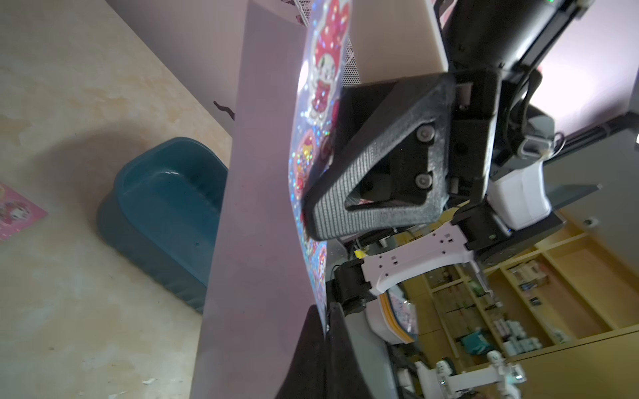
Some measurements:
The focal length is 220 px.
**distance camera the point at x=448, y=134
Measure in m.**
0.101 meters

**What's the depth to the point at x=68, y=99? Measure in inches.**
10.2 inches

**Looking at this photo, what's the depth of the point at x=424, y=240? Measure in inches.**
16.6 inches

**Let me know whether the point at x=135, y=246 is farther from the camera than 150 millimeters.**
yes

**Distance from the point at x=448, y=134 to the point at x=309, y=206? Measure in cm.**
7.2 centimeters

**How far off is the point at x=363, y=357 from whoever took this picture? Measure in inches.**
24.4 inches

